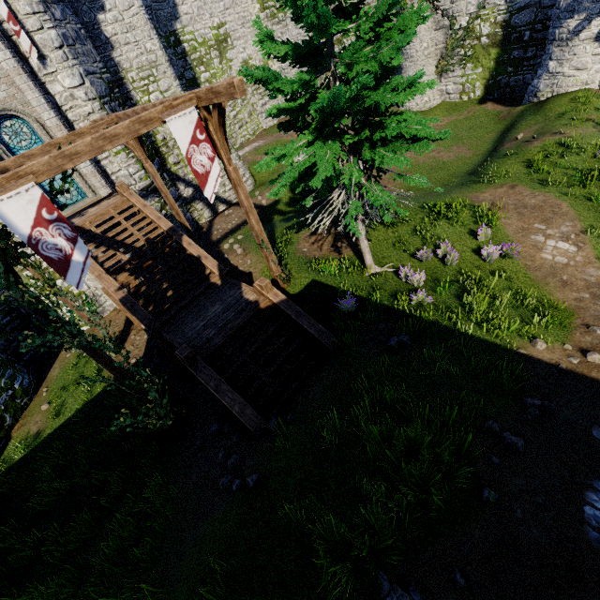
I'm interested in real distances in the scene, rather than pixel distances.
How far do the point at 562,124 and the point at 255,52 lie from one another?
27.9 m

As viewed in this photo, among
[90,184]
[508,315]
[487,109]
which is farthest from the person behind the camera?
[487,109]

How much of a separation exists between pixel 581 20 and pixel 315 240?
16786 mm

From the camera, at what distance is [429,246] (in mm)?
11695

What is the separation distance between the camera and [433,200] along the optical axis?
13.5m

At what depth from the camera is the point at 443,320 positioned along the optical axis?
335 inches

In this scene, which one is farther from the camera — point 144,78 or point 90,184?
point 144,78

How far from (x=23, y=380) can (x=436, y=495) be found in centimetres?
1651

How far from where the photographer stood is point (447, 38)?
20.7m

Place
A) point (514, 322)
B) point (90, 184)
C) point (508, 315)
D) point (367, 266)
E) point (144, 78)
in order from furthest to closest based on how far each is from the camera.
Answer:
point (144, 78), point (90, 184), point (367, 266), point (508, 315), point (514, 322)

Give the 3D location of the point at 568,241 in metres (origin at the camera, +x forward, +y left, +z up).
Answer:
(10.06, -9.01, 1.97)

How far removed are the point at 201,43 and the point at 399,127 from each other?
28.2 meters

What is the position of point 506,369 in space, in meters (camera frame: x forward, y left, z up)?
(7.05, -4.86, -1.64)

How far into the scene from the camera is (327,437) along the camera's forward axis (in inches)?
235

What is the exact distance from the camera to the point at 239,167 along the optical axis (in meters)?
21.3

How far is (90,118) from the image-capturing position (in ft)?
44.1

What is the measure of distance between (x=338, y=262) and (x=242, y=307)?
4.14 meters

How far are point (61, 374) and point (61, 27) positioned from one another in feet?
48.5

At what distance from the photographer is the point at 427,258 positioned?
435 inches

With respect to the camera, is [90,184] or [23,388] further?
[90,184]

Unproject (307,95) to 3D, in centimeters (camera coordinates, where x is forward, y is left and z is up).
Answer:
(781, -18, 533)

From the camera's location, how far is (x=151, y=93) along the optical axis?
17609mm

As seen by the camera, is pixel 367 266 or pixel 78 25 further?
pixel 78 25
